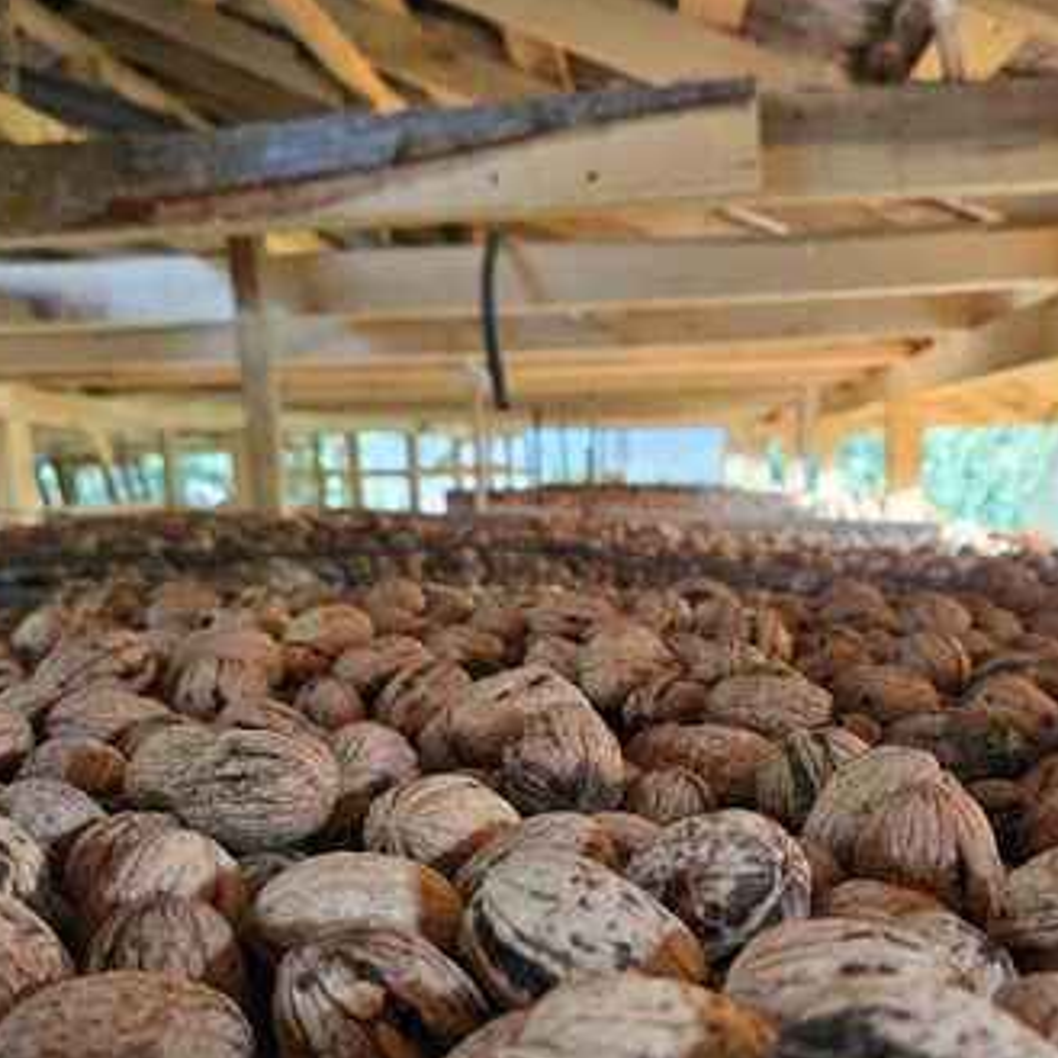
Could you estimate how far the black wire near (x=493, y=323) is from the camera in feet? 6.6
